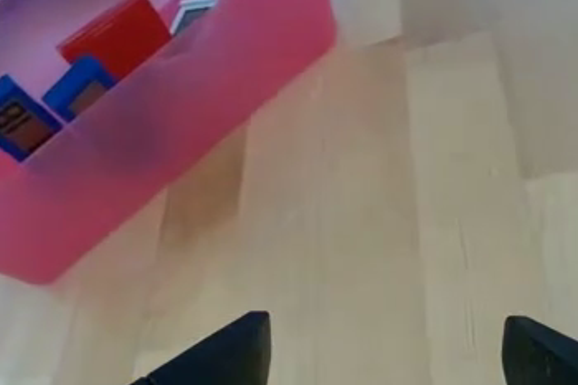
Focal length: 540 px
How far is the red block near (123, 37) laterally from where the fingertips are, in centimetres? Should be 14.1 cm left.
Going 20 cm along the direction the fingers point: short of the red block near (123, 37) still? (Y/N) Y.
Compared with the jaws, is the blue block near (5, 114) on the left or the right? It's left for the blue block near (5, 114).
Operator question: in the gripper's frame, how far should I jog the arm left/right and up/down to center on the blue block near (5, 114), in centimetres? Move the gripper 20.2 cm left and 2.0 cm up.
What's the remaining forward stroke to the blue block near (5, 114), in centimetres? Approximately 21.7 cm.
